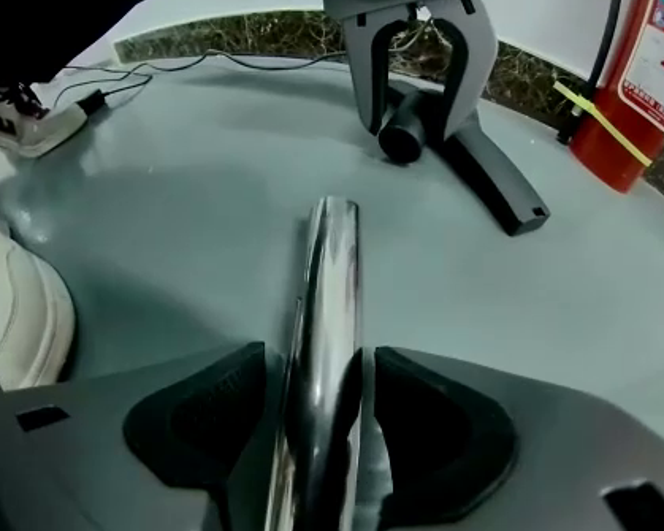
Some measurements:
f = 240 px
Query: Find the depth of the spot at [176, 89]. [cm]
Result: The depth is 30 cm.
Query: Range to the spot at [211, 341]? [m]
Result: I'd estimate 0.12 m.
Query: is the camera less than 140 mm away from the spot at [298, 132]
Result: No
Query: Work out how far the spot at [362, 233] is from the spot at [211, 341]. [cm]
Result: 11 cm
